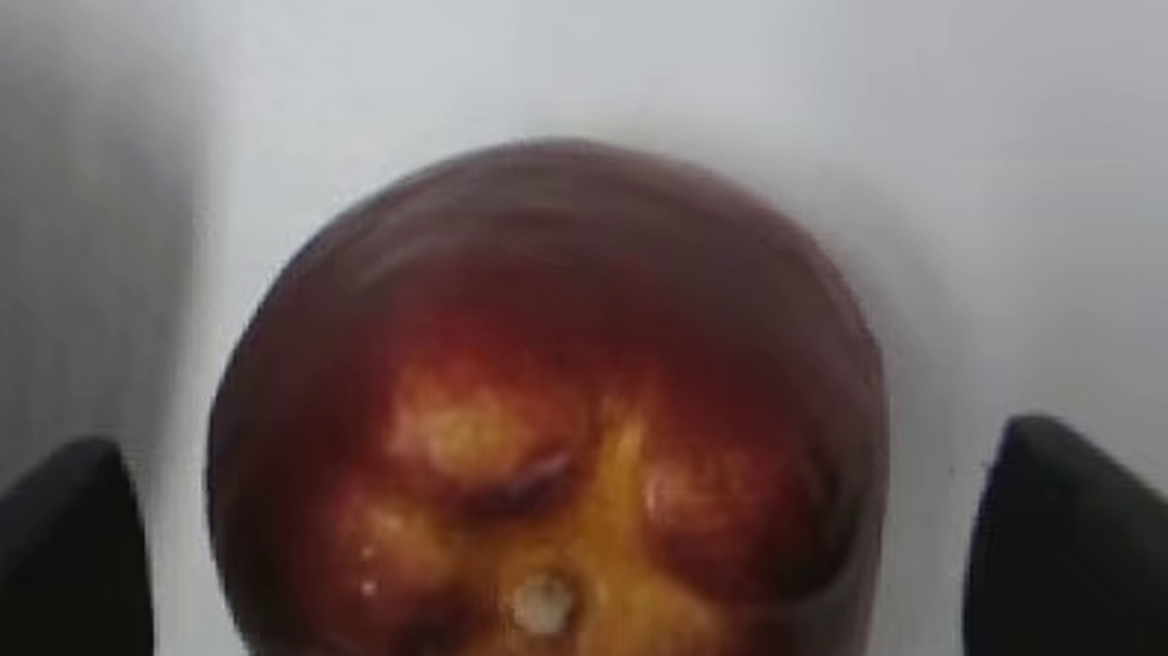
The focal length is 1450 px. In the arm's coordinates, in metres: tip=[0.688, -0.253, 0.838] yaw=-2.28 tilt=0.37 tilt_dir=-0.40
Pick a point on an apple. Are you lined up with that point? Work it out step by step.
Apple: pixel (548, 483)
Where the gripper would land: (563, 551)
Offset right in the image ≈ 0.001 m
Offset up in the image ≈ 0.009 m
Image right, in the arm's axes = (cos(yaw), sin(yaw)) = (cos(-2.28), sin(-2.28)) = (-0.651, -0.759)
Image up, in the arm's axes = (-sin(yaw), cos(yaw)) = (0.759, -0.651)
Move = offset right × image right + offset up × image up = 0.001 × (-0.651, -0.759) + 0.009 × (0.759, -0.651) = (0.006, -0.007) m
Goal = tip + move = (0.688, -0.253) + (0.006, -0.007) = (0.694, -0.260) m
Length of the move = √(0.006² + (-0.007)²) = 0.009 m
Lined up (within 0.02 m)? 0.009 < 0.02, so yes
